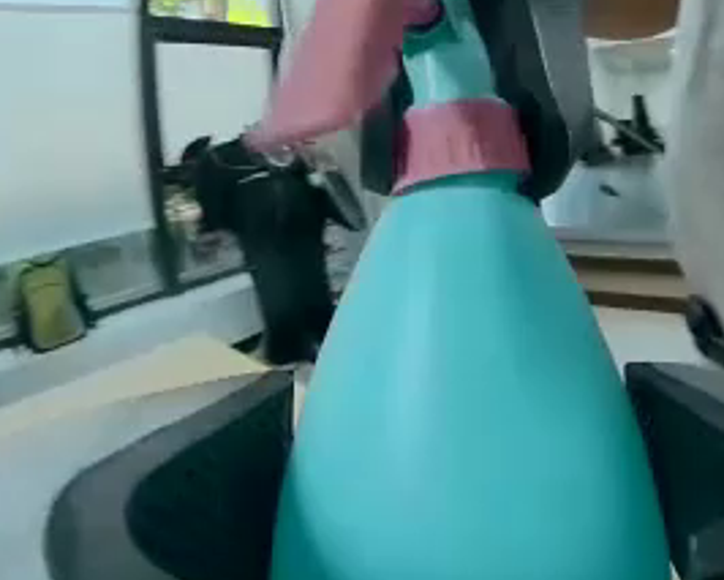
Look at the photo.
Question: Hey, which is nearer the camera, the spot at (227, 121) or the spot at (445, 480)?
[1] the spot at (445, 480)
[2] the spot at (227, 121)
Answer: 1

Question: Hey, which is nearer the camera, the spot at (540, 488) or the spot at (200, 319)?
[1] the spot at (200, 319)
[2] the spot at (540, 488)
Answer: 2

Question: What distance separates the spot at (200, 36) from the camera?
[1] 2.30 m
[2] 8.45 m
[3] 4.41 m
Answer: 1

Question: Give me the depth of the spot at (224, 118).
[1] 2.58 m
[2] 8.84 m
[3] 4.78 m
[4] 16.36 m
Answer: 1

